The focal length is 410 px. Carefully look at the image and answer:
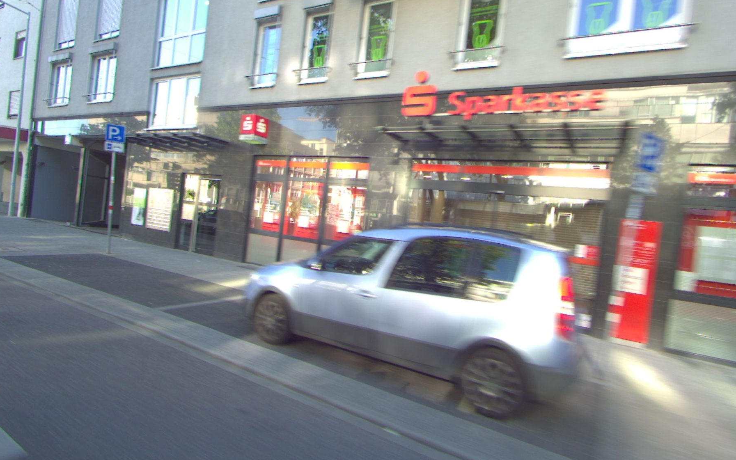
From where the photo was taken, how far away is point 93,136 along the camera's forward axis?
15869 mm

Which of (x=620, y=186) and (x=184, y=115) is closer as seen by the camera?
(x=620, y=186)

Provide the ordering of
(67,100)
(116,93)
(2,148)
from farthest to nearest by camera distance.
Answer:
(2,148) → (67,100) → (116,93)

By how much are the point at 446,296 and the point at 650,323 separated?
15.6 ft

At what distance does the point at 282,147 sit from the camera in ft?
35.2

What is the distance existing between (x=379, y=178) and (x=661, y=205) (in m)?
5.28

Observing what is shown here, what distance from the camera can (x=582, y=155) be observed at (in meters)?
7.18

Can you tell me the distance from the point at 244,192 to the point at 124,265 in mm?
3483

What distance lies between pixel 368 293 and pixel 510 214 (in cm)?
1102

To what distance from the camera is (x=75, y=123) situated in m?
16.5

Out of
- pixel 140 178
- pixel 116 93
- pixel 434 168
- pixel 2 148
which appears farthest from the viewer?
pixel 2 148

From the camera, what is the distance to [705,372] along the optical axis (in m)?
5.66

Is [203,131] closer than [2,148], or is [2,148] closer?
[203,131]

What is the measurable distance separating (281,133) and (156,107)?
248 inches

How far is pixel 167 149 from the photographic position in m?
13.3

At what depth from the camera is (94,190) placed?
691 inches

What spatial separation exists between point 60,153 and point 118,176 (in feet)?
11.3

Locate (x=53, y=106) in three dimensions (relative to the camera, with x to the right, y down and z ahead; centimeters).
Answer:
(-1357, -515, 1765)

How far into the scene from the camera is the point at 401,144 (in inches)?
353

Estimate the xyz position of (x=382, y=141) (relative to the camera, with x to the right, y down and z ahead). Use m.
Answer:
(0.32, -1.94, 9.21)

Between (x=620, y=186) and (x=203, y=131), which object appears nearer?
(x=620, y=186)

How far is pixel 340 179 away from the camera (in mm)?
11387

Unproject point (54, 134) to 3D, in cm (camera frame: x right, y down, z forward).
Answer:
(-1314, -384, 1712)
